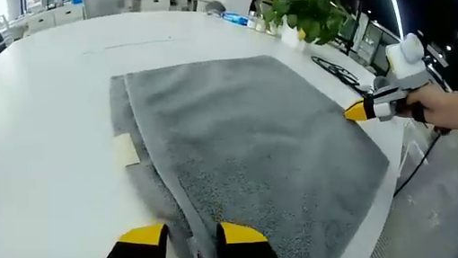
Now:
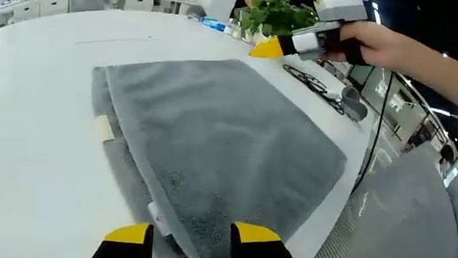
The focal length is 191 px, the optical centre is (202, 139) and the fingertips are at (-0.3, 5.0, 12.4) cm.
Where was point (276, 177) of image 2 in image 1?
[323, 190]
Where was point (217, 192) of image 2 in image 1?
[262, 215]
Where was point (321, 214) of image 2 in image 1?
[367, 228]
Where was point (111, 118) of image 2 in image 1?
[134, 136]
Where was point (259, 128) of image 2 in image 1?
[301, 131]
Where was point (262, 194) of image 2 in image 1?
[309, 210]
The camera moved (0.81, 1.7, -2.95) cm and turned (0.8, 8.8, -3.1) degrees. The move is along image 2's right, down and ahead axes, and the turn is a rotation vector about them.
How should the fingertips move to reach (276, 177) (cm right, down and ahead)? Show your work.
Same point in image 1: (323, 190)
Lens distortion: too large to triangulate
Depth by eye ≈ 20.9 cm
Right of the camera ≈ 8.7 cm
Down from the camera ≈ 4.5 cm
From the fingertips = (right, down, depth) - fingertips = (8.7, 4.5, 20.9) - (-0.3, 5.0, 12.4) = (9.0, -0.5, 8.5) cm
Would closing now pinch that exact spot? no
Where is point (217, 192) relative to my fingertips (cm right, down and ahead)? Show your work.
Same point in image 1: (262, 215)
Lens distortion: too large to triangulate
Depth by eye ≈ 17.3 cm
Right of the camera ≈ 1.5 cm
Down from the camera ≈ 5.0 cm
From the fingertips = (right, down, depth) - fingertips = (1.5, 5.0, 17.3) - (-0.3, 5.0, 12.4) = (1.8, 0.0, 4.9) cm
Would closing now pinch that exact spot? no
